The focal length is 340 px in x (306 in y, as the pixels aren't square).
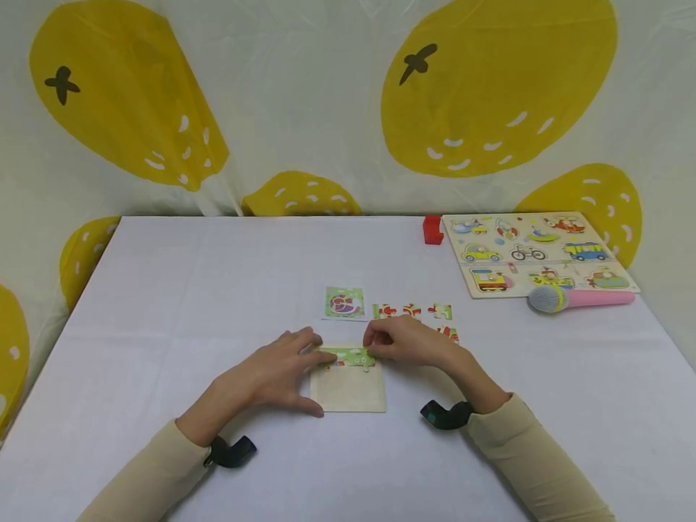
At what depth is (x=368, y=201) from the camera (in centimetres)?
72.7

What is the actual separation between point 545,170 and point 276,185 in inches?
20.16

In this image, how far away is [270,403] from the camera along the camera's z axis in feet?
1.396

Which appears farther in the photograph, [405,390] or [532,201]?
[532,201]

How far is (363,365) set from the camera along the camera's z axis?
0.532 m

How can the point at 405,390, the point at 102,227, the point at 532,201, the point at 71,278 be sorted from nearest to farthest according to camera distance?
the point at 405,390, the point at 71,278, the point at 102,227, the point at 532,201

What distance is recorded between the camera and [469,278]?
641 millimetres

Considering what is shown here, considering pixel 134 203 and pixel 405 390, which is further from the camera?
pixel 134 203

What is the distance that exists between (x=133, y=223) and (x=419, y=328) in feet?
2.078

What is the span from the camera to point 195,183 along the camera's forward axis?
638 mm

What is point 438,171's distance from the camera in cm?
67.0

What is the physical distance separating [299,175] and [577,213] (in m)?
0.594

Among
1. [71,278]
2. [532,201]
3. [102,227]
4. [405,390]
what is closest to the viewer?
[405,390]

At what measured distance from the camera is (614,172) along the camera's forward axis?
653 millimetres

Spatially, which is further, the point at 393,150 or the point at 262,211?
the point at 262,211

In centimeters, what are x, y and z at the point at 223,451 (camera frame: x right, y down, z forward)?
(-15.9, 27.0, 42.1)

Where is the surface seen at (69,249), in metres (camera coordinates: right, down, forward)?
(-0.513, -0.023, 0.582)

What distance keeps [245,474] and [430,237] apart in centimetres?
53.7

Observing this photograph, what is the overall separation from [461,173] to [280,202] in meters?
0.365

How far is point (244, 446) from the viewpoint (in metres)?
0.427

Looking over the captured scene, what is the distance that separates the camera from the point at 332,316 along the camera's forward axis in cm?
58.1

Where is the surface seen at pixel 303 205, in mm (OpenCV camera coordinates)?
(-97, -133, 728)

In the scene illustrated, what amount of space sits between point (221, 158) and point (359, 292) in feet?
1.195
